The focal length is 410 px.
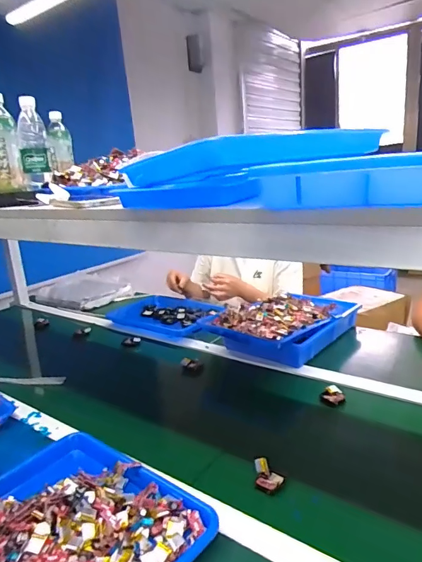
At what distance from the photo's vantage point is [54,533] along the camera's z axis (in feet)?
1.640

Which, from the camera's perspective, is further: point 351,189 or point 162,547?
point 162,547

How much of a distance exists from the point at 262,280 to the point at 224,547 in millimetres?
954

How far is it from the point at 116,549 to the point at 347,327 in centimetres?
77.5

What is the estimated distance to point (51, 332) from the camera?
153.7 centimetres

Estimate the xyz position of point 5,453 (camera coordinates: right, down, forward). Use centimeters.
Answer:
(-35.7, 29.9, 72.1)

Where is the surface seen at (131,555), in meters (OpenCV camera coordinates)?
(-0.093, 0.321, 0.490)

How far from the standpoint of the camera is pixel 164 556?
1.627 feet

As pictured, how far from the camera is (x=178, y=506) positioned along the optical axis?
54.5cm

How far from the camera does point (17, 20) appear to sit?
49.50 inches

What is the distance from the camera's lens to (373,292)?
8.328 feet

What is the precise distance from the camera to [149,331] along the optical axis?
1.180 m

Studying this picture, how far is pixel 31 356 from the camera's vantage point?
1659 millimetres

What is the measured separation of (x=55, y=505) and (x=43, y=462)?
16.1 cm

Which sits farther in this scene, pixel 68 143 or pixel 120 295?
pixel 120 295

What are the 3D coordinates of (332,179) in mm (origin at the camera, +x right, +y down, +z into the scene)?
(107, -90, 366)

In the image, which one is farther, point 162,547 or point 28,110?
point 28,110

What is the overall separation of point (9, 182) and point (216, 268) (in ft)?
2.612

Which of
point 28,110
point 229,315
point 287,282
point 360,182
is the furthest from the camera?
point 287,282

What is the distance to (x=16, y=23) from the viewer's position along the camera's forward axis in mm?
1256

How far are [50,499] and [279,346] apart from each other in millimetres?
514

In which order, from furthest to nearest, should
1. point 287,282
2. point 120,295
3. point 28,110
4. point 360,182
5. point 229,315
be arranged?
point 120,295 → point 287,282 → point 229,315 → point 28,110 → point 360,182

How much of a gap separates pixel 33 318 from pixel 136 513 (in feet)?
3.860
